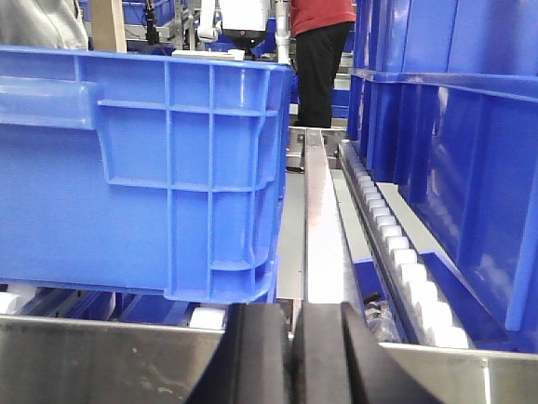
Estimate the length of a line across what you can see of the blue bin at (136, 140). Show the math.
Physical size ~ 16.2 cm
Edge pixels: (126, 293), (142, 56)
Size in pixels = sqrt((142 - 126)**2 + (293 - 56)**2) = 238 px
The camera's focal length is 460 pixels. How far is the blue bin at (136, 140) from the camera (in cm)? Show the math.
Depth = focal length * physical size / size in pixels = 460 * 16.2 / 238 = 31.3 cm
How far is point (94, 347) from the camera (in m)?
0.267
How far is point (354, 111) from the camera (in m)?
0.997
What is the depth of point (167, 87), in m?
0.267
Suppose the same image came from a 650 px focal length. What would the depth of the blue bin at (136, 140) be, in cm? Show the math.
Depth = focal length * physical size / size in pixels = 650 * 16.2 / 238 = 44.2 cm
